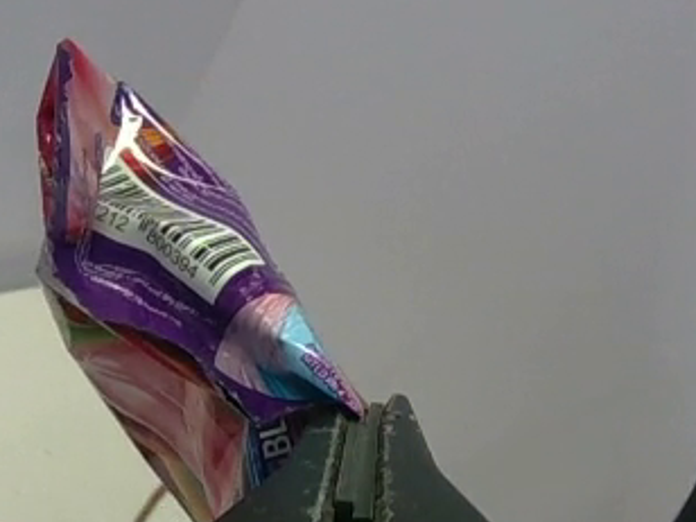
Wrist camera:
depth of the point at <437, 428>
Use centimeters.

roughly 88.9 centimeters

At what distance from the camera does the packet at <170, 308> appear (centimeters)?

roughly 14.9 centimeters

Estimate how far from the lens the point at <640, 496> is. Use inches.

roughly 31.1 inches

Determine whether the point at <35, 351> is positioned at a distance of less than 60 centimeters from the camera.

no

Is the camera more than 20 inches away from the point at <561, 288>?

yes

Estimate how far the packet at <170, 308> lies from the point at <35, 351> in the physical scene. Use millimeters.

roughly 788 millimeters

